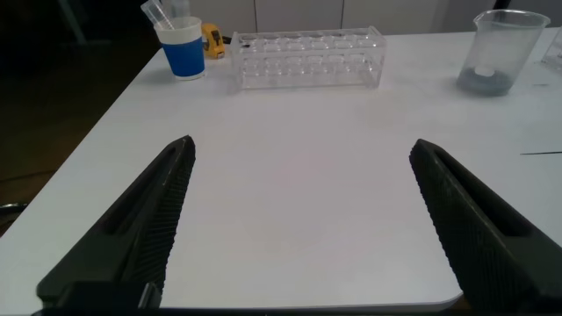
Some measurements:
(1) Looking at this photo, is the surface at x=68, y=110 farther from the camera than the surface at x=341, y=147? True or false?
Solution: true
(2) please estimate depth for the surface at x=255, y=17
Measure in centimetres.
Solution: 128.1 cm
(3) how far away is the surface at x=308, y=219 from the camera in this shot
Measure in centimetres.
Solution: 27.4 cm
(4) Work out how far the surface at x=384, y=181 is from the camera's viewpoint. Measure in centimetres.
Solution: 30.7 cm
(5) If I'm looking through this camera, how far away is the surface at x=289, y=298 in centimetres?
Solution: 21.8 cm
